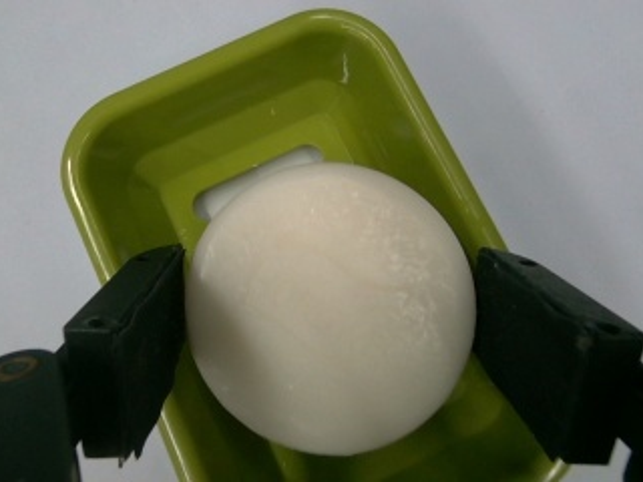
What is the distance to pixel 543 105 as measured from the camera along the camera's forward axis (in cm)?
15.1

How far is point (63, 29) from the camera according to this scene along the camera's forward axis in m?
0.147

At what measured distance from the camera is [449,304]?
0.078 m

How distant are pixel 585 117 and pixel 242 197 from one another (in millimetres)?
129

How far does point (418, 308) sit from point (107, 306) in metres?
0.051

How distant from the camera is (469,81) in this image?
0.151 m

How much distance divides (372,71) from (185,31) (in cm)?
7.6

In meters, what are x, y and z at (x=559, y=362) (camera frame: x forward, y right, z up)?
(0.071, 0.037, -0.019)

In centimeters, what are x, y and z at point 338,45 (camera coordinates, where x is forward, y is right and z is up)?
(11.6, 0.4, 5.2)

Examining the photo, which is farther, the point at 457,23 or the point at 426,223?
the point at 457,23

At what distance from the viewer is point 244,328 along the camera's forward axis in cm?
7.7

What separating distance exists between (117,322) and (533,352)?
67 mm

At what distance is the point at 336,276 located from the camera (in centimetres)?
7.6

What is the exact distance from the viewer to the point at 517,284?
0.256 ft

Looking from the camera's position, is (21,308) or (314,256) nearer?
(314,256)

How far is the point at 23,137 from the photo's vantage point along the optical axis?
14.0 cm

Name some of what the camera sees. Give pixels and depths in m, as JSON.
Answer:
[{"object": "round soap", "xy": [330, 302], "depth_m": 0.075}, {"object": "green dish", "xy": [115, 151], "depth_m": 0.112}]

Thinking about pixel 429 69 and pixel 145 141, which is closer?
pixel 145 141
